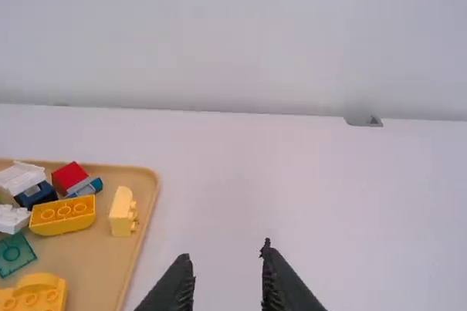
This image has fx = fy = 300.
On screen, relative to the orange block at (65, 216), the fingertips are lower.
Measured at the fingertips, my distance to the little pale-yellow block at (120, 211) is 250 mm.
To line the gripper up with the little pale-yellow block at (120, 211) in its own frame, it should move 112 mm left and 118 mm down.
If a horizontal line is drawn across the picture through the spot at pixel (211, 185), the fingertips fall below it.
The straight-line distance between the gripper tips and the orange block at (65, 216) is 290 mm.
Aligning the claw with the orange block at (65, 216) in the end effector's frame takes 175 mm left and 128 mm down.
